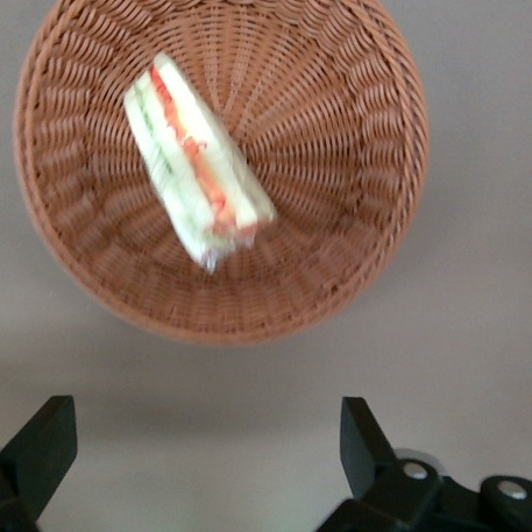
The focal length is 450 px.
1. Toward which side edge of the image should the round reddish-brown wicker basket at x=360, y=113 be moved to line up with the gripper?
left
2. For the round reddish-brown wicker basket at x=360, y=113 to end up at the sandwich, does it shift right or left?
left
